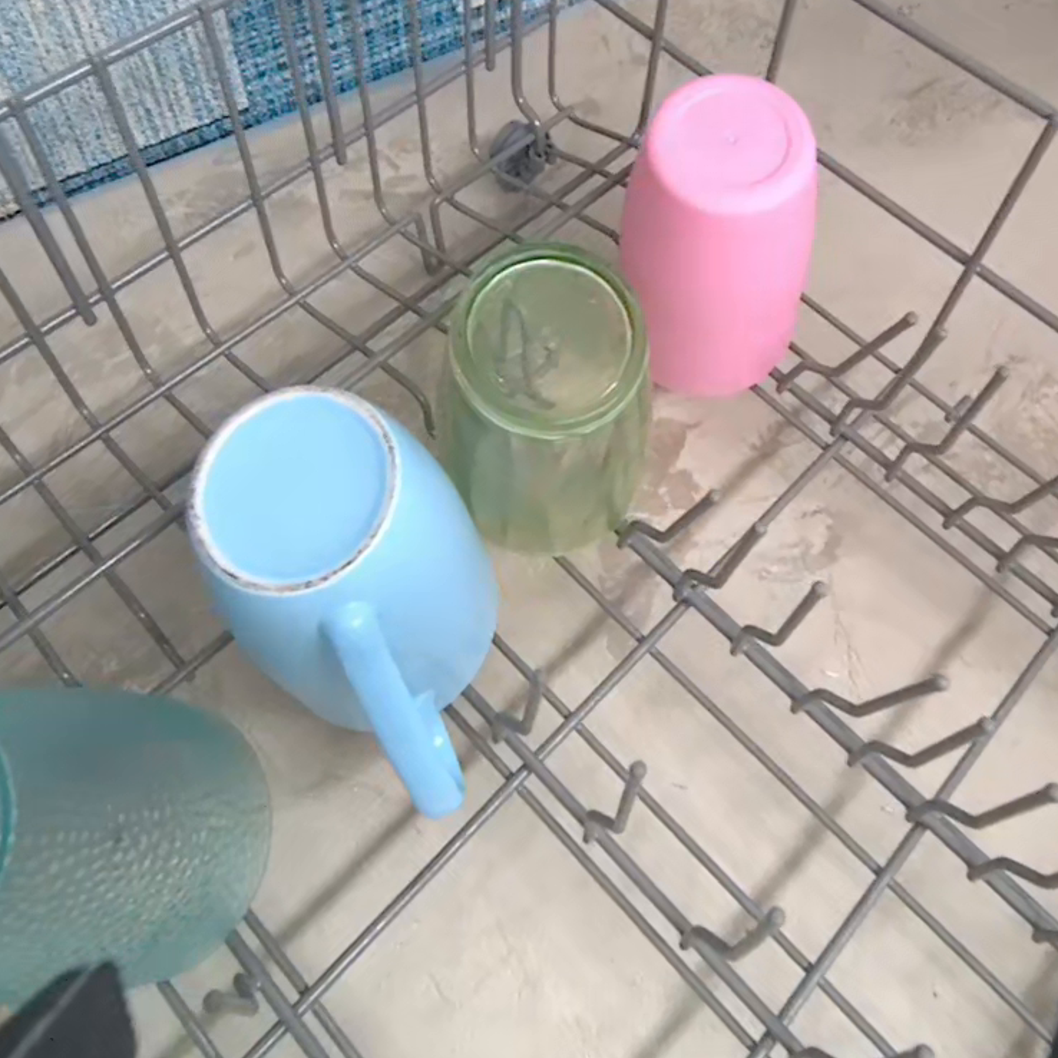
Prompt: Suppose the light-blue mug at [339, 548] is rotated so it points at the green tumbler at [548, 344]. Does it then point left or right in the camera's view?
[A] left [B] right
Response: [B]

Prompt: Someone faces the lens and wants the light-blue mug at [339, 548]. Starting from the green tumbler at [548, 344], which way should they reach, their left or right?
[A] left [B] right
Response: [B]

